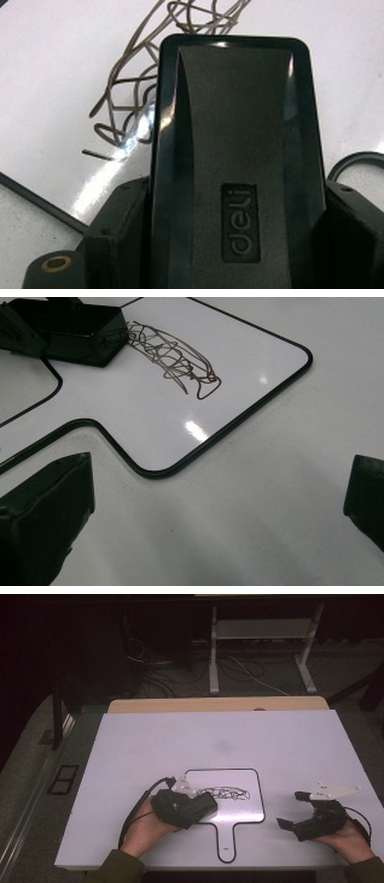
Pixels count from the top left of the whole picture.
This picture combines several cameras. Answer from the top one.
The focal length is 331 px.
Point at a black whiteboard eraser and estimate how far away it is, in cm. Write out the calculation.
Pixel: (238, 189)
Edge pixels: (151, 199), (323, 199)
Size in pixels = 323 - 151 = 172 px
True size ~ 4.3 cm
Depth = focal length * true size / size in pixels = 331 * 4.3 / 172 = 8.3 cm
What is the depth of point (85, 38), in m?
0.142
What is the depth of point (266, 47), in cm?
9.5
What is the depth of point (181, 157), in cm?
8.4
